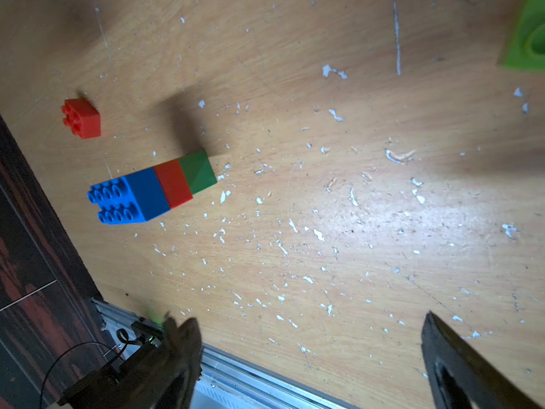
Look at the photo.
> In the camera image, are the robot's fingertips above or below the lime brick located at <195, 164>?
Below.
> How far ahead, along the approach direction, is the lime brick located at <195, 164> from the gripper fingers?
134 millimetres.
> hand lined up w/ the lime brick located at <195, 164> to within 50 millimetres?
No.
